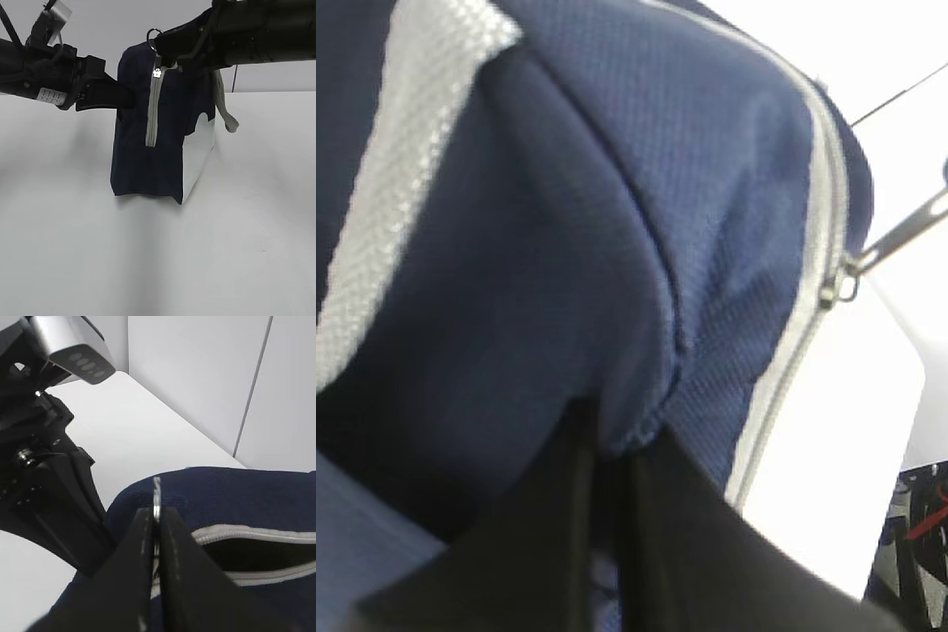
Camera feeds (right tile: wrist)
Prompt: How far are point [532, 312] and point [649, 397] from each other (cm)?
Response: 2.9 centimeters

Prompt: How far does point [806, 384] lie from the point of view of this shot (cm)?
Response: 53.3 centimeters

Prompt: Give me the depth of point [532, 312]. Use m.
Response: 0.117 meters

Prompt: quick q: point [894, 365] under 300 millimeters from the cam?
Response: nope

